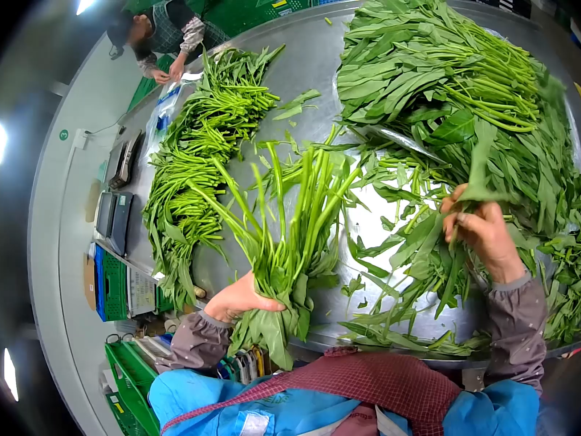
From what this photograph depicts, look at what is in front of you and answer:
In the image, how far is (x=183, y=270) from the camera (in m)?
0.609

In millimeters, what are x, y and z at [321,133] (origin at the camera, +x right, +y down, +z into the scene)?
(74, -206, 513)

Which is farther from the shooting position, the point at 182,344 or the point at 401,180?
the point at 401,180

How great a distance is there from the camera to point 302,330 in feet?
1.094

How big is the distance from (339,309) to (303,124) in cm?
45.1

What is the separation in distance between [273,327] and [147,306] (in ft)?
5.797

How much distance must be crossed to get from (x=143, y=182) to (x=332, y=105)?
1.018m

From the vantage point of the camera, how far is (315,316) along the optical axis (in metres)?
0.451

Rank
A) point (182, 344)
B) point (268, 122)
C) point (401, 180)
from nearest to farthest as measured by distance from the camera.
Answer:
point (182, 344) → point (401, 180) → point (268, 122)

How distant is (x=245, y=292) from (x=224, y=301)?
3.9cm

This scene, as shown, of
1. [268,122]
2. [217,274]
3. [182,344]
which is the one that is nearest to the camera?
[182,344]

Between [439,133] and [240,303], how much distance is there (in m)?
0.411

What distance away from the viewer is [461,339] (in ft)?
0.971

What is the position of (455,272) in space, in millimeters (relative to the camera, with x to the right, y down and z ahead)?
(282, 93, 297)

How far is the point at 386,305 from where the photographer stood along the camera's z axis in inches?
15.25

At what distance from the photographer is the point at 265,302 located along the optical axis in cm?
30.8

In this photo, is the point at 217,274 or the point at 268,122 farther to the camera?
the point at 217,274

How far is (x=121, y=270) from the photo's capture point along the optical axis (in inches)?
52.44

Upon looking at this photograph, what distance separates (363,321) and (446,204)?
29.2 cm

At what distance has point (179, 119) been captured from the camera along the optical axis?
0.611 metres

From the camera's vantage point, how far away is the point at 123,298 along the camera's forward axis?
1.326 m

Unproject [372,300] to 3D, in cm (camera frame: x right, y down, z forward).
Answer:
(16.2, 16.4, 40.1)
